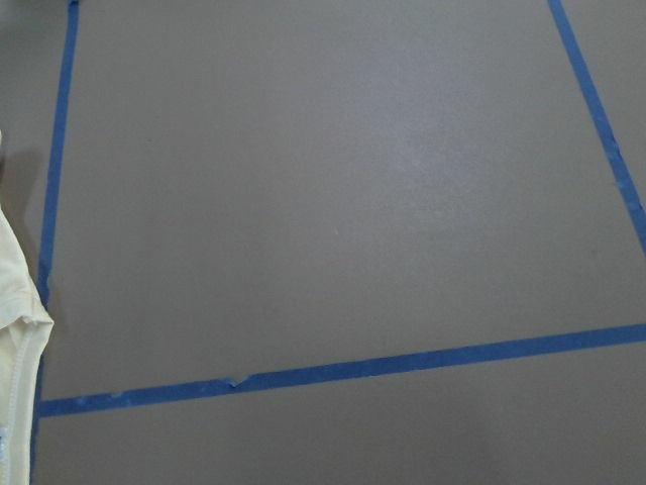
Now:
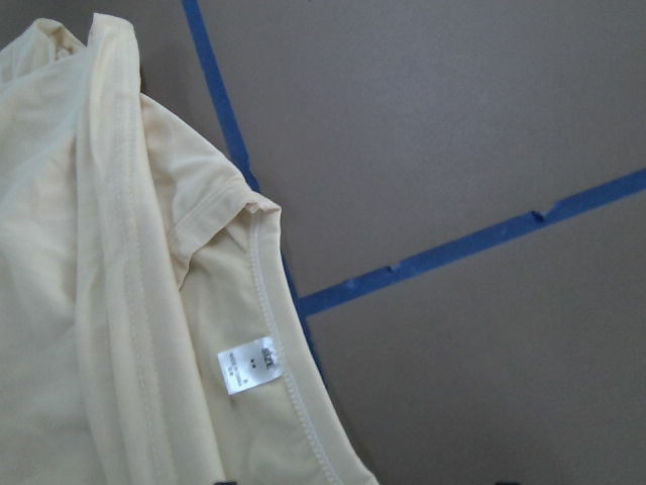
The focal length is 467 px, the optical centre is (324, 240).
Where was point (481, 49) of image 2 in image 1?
[253, 226]
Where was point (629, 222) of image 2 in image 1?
[291, 407]
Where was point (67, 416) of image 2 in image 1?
out of view
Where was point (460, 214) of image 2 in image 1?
[179, 365]
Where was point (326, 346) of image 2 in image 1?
[43, 446]
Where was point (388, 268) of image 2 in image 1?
[110, 395]
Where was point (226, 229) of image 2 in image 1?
[8, 328]
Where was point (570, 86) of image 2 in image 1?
[301, 279]
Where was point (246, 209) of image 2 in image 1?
[21, 319]
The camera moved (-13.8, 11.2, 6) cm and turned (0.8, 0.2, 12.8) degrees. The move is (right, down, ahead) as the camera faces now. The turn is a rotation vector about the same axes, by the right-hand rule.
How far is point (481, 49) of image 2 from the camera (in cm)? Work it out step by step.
In image 1: (253, 226)
Lens distortion: small
Without the rotation = (253, 226) rotated by (-0.8, -0.2, -12.8) degrees = (251, 249)
Parallax in x = 251 − 481 = -230 px
Pixels from centre = 251 − 324 = -73 px
Depth = (focal length × move right − pixels from centre × move ahead) ÷ parallax = (467 × (-13.8) − (-73) × 6) ÷ (-230) = (-6444.6 − (-438)) ÷ (-230) = -6006.6 ÷ (-230) = 26.1 cm
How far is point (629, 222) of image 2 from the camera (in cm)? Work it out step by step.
In image 1: (291, 407)
Lens distortion: small
Without the rotation = (291, 407) rotated by (-0.8, -0.2, -12.8) degrees = (328, 418)
Parallax in x = 328 − 629 = -301 px
Pixels from centre = 328 − 324 = 4 px
Depth = (focal length × move right − pixels from centre × move ahead) ÷ parallax = (467 × (-13.8) − 4 × 6) ÷ (-301) = (-6444.6 − 24) ÷ (-301) = -6468.6 ÷ (-301) = 21.5 cm
